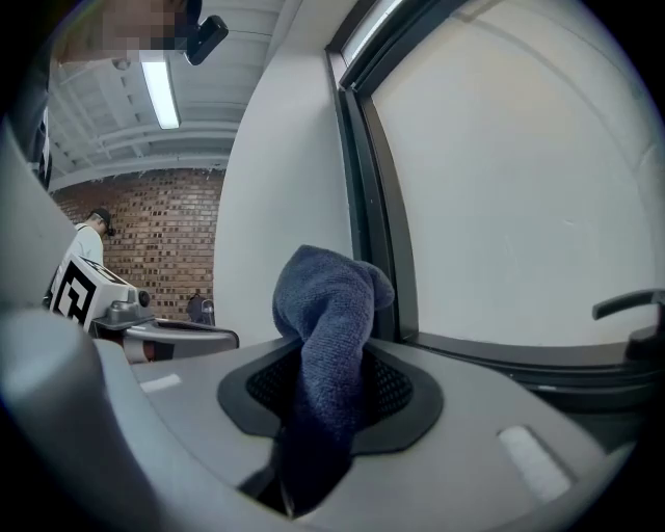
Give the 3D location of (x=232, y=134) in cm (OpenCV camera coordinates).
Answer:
(-103.7, -133.8, 118.6)

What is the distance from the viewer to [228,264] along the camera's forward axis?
0.255 meters

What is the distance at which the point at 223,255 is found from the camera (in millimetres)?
254

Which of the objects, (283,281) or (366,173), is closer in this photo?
(283,281)

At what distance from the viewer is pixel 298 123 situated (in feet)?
1.152

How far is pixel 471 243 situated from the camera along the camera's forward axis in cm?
20.6

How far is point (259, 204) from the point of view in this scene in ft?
0.944

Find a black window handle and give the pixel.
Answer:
(626,302)

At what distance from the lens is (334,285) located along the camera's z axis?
98mm

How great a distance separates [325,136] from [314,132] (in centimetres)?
3.5

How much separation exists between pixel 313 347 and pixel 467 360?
0.243 meters

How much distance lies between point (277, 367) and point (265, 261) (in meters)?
0.237

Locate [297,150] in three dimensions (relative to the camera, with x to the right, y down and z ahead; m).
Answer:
(-0.086, -0.283, 0.337)

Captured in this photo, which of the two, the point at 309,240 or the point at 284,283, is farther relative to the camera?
the point at 309,240

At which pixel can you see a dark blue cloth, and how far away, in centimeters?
(330, 322), 8.5 centimeters

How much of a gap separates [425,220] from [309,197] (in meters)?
0.251

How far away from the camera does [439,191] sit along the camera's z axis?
0.251 metres

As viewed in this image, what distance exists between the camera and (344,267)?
10.6cm

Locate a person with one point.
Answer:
(89,244)

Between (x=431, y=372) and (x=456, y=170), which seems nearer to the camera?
(x=431, y=372)
